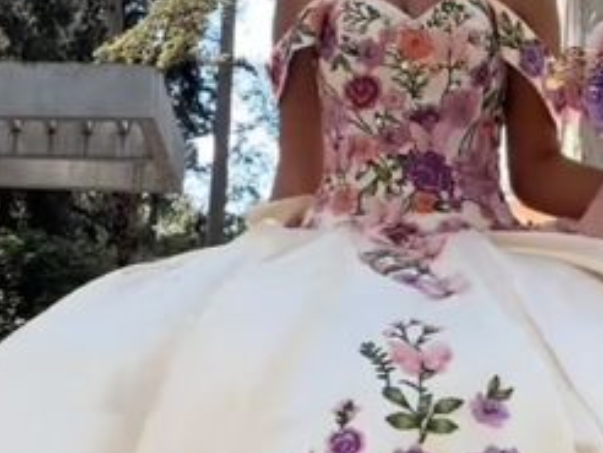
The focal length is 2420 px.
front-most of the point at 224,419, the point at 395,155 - The point at 224,419
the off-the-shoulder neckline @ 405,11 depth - 3.6 m
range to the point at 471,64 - 3.5 m
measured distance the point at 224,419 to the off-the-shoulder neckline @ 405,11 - 1.1 m
